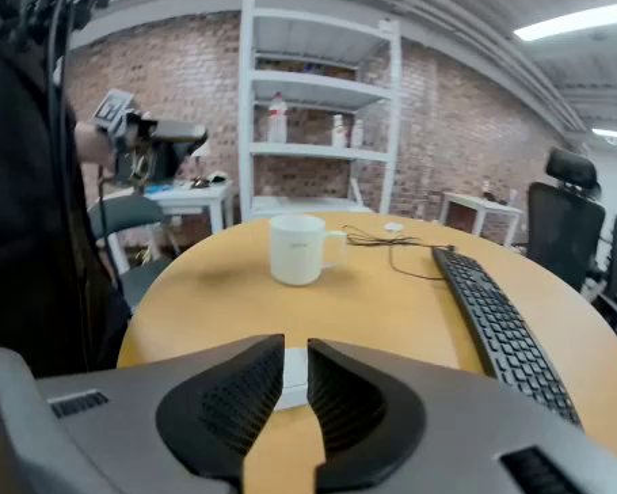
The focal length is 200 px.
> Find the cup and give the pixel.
297,249
